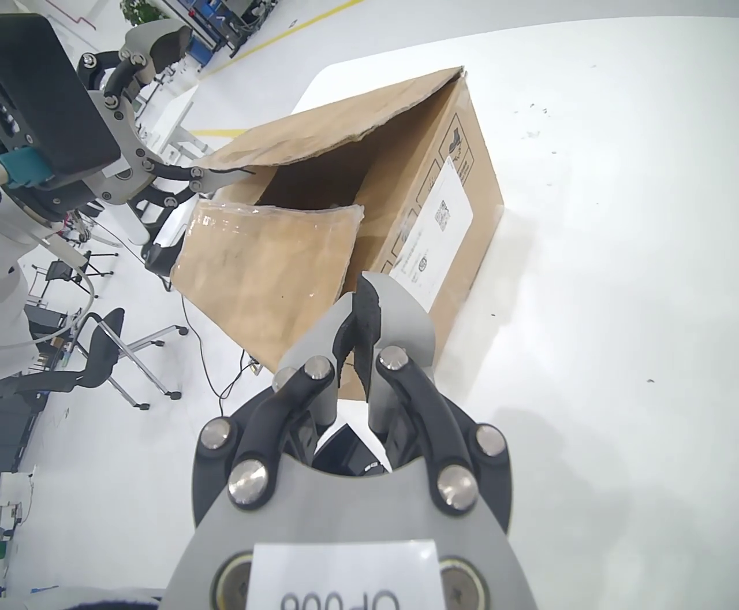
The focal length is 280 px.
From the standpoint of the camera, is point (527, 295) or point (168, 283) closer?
point (527, 295)

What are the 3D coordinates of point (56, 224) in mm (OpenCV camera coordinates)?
(-213, -50, 183)

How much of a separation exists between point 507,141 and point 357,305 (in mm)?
336

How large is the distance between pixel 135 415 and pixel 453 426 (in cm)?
266.1

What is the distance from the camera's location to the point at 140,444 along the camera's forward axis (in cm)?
179.8

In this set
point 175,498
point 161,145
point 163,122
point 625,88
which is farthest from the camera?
point 163,122

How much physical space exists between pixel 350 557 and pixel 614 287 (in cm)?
28.4

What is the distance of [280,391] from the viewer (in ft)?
0.26

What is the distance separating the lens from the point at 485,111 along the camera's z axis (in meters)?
0.35

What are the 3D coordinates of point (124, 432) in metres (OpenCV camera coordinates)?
(-1.734, 1.035, 1.985)

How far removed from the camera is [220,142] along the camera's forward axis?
2958 millimetres

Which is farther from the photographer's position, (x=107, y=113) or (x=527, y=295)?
(x=527, y=295)

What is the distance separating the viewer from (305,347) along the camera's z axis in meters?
0.10

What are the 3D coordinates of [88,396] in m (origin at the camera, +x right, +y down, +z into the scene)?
(-2.759, 1.046, 2.698)

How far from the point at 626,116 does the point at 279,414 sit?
1.322ft

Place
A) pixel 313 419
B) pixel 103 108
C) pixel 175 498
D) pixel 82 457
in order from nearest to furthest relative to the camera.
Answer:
pixel 313 419 → pixel 103 108 → pixel 175 498 → pixel 82 457

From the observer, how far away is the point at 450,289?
255 mm

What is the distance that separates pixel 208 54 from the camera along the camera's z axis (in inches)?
193.99

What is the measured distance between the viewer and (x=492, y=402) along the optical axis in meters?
0.25

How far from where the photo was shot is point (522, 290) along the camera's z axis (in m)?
0.26

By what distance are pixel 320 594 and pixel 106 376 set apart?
6.825 ft

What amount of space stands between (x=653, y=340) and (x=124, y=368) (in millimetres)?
3188

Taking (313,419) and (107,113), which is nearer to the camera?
(313,419)
